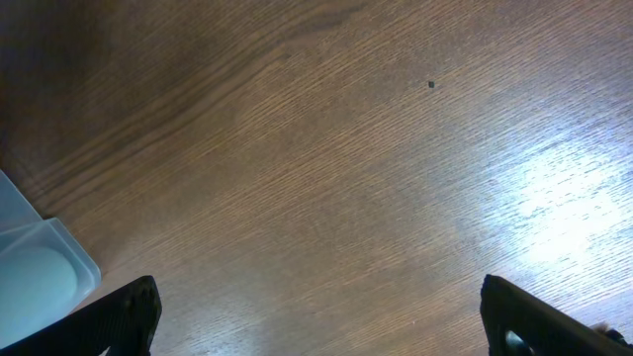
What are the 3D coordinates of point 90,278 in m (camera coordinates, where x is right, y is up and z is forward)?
(-0.203, -0.092, 0.289)

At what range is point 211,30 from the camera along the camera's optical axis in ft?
0.769

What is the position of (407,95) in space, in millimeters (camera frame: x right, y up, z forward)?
(68, 59, 232)

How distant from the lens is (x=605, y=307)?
0.256m

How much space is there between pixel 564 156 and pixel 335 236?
0.179 m

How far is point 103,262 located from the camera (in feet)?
0.961

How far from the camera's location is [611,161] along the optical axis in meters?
0.229

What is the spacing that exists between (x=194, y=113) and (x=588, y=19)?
0.927 feet

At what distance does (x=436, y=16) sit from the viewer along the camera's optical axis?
0.714 ft

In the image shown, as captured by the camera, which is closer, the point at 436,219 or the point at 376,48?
the point at 376,48

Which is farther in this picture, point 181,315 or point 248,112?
point 181,315

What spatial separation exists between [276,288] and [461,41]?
9.52 inches

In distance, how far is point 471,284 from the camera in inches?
10.35

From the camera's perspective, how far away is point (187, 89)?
247 mm

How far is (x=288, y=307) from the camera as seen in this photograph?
0.935 ft

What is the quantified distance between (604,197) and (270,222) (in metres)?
0.255

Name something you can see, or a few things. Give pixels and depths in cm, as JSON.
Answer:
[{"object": "container", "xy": [40, 262], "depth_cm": 25.1}]

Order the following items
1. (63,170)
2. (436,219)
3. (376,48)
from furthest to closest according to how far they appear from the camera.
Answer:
(63,170)
(436,219)
(376,48)
